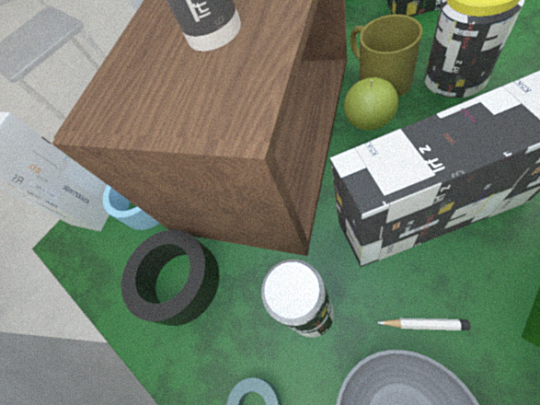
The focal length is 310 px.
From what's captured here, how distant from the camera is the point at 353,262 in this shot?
38.7 cm

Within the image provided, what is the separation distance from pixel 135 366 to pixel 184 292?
12.3 centimetres

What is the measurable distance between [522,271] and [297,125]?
1.108 feet

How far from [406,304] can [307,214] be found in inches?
6.12

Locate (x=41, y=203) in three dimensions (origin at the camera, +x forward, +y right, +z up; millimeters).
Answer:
(433, -321, -2)

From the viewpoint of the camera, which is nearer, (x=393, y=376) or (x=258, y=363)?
(x=393, y=376)

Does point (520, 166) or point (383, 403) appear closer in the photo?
point (520, 166)

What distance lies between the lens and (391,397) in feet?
1.03

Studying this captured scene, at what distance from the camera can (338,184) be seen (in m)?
0.30

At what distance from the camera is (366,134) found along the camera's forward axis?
18.46 inches

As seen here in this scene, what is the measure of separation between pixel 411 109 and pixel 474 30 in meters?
0.12

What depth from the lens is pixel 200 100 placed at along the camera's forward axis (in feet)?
0.86

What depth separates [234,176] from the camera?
0.25 metres

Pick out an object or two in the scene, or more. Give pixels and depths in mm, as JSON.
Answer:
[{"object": "mug", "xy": [387, 40], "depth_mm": 482}, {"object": "box", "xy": [450, 167], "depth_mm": 251}, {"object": "jar", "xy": [472, 33], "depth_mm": 368}, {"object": "can", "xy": [298, 297], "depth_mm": 253}]

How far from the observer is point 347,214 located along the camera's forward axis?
0.32 meters

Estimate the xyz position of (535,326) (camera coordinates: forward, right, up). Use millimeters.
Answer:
(296, 250, -116)

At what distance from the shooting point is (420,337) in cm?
33.5

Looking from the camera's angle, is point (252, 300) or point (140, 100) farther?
point (252, 300)
